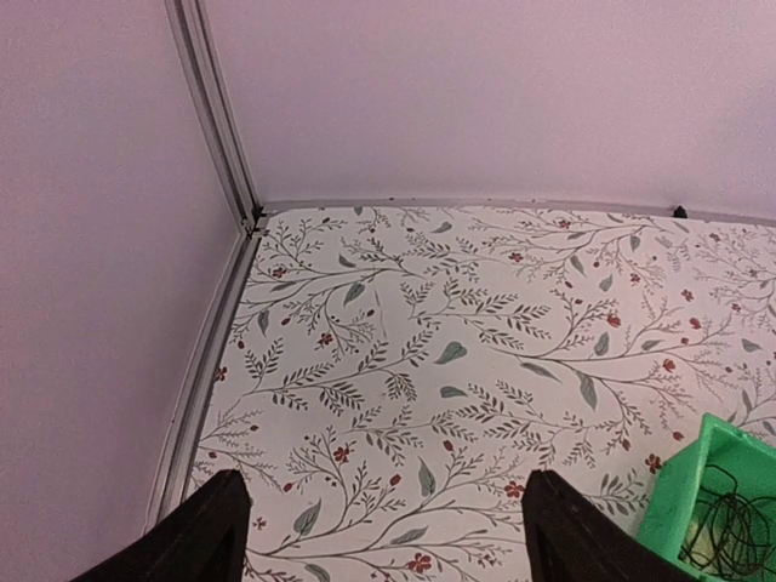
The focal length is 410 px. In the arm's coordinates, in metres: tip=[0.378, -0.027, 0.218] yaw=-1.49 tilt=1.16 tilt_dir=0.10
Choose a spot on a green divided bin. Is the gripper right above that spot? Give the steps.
Green divided bin: at (725, 448)
Where the gripper would land: (399, 551)
Gap right in the picture: about 0.246 m
Gap up in the picture: about 0.027 m
Picture right, in the arm's axes = (cos(yaw), sin(yaw)) = (cos(-1.49), sin(-1.49)) = (0.081, -0.997)
Picture up, in the arm's axes = (-sin(yaw), cos(yaw)) = (0.997, 0.081)
Move = gap right * picture right + gap up * picture up = 0.246 * (0.081, -0.997) + 0.027 * (0.997, 0.081) = (0.047, -0.243) m
New position = tip + move = (0.378, -0.027) + (0.047, -0.243) = (0.425, -0.270) m
Distance to move = sqrt(0.047^2 + (-0.243)^2) = 0.248 m
Lined up (within 0.02 m)? 0.248 >= 0.02, so no
